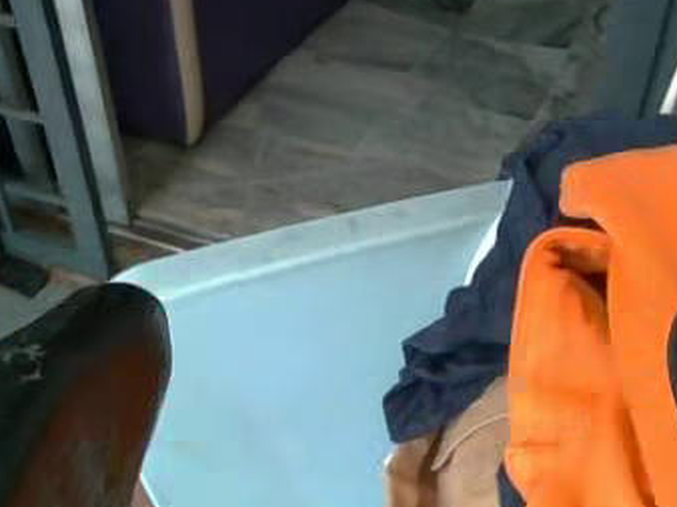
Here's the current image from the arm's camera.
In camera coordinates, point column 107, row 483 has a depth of 8.1 cm.
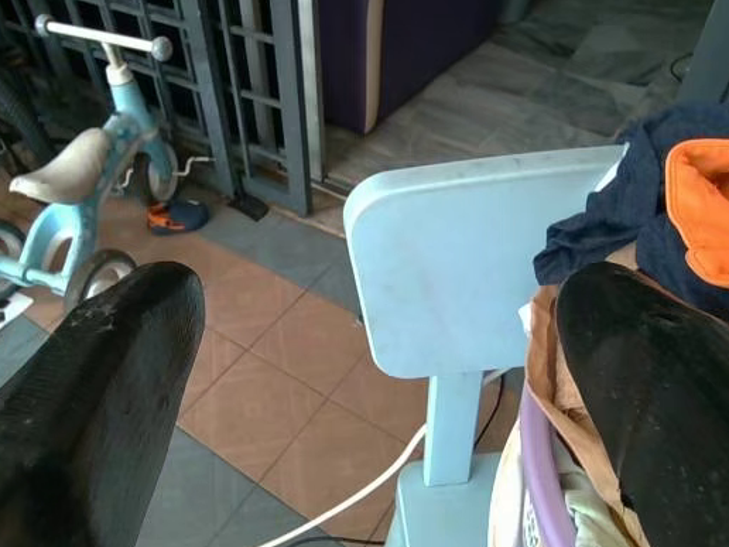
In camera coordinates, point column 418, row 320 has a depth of 44.9 cm.
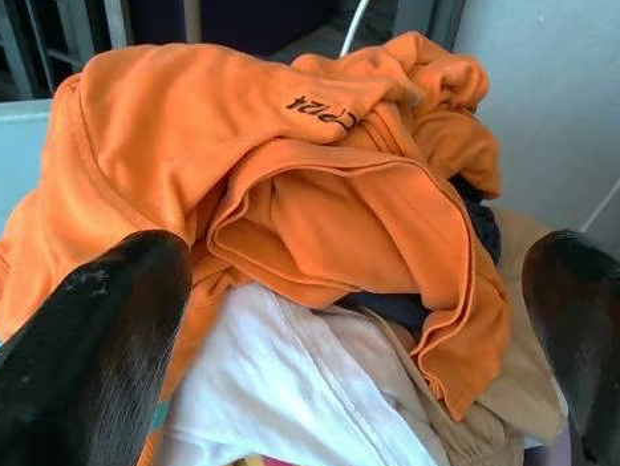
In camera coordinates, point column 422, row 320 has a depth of 24.2 cm.
